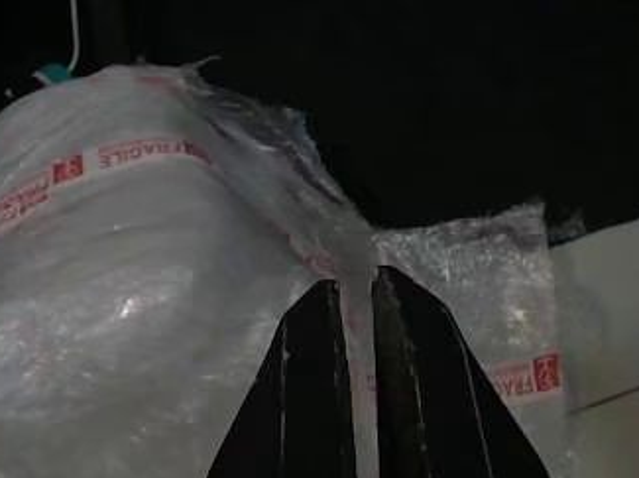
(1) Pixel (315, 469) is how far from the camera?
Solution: About 7.6 cm.
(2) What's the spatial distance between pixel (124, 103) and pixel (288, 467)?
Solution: About 69.9 cm.
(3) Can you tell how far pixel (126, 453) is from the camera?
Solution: About 58.8 cm.
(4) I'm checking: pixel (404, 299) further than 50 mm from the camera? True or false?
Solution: True.
